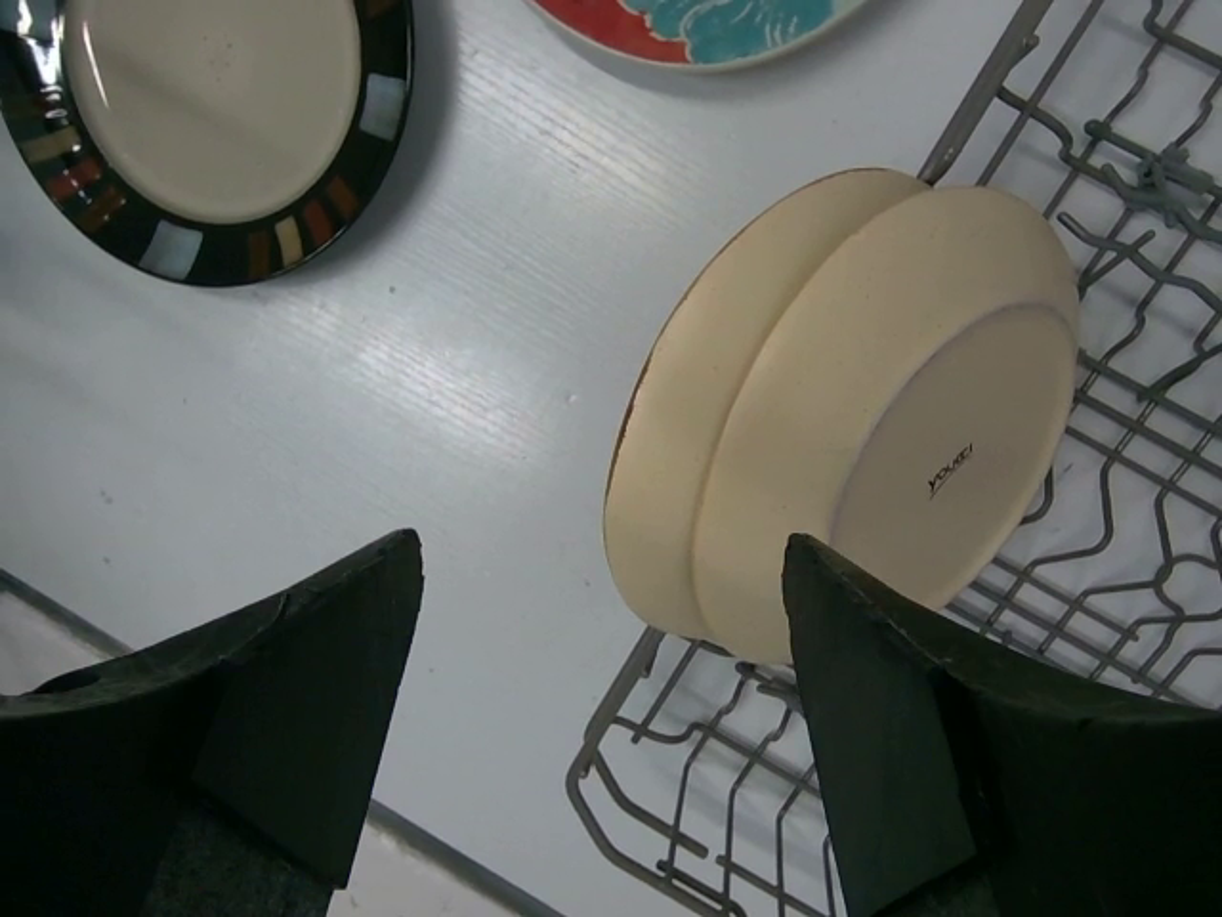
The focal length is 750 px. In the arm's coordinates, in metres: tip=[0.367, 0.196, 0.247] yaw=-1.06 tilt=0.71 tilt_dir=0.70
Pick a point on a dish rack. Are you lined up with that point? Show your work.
Dish rack: at (1083, 115)
Spot straight below the gripper: (657, 460)
Gap right in the picture ≈ 0.167 m
Gap up in the picture ≈ 0.131 m
Picture right, in the arm's axes = (cos(yaw), sin(yaw)) = (cos(-1.06), sin(-1.06)) = (0.489, -0.872)
Picture up, in the arm's axes = (-sin(yaw), cos(yaw)) = (0.872, 0.489)
Move = gap right × picture right + gap up × picture up = 0.167 × (0.489, -0.872) + 0.131 × (0.872, 0.489) = (0.196, -0.082) m
Goal = tip + move = (0.367, 0.196) + (0.196, -0.082) = (0.563, 0.114) m
Distance to move = √(0.196² + (-0.082)²) = 0.212 m
Lined up (within 0.02 m)? 0.212 ≥ 0.02, so no
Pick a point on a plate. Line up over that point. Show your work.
Plate: at (210, 138)
Spot straight below the gripper: (657, 460)
Gap right in the picture ≈ -0.243 m
Gap up in the picture ≈ 0.134 m
Picture right, in the arm's axes = (cos(yaw), sin(yaw)) = (cos(-1.06), sin(-1.06)) = (0.489, -0.872)
Picture up, in the arm's axes = (-sin(yaw), cos(yaw)) = (0.872, 0.489)
Move = gap right × picture right + gap up × picture up = -0.243 × (0.489, -0.872) + 0.134 × (0.872, 0.489) = (-0.002, 0.277) m
Goal = tip + move = (0.367, 0.196) + (-0.002, 0.277) = (0.365, 0.473) m
Distance to move = √((-0.002)² + 0.277²) = 0.277 m
Lined up already (within 0.02 m)? 0.277 ≥ 0.02, so no
